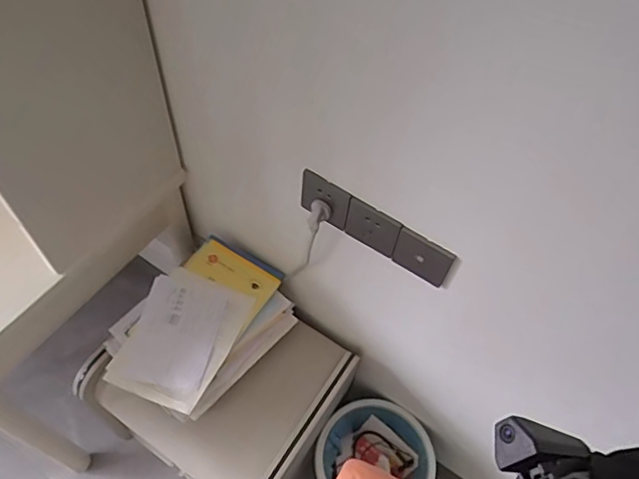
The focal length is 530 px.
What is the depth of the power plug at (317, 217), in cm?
80.9
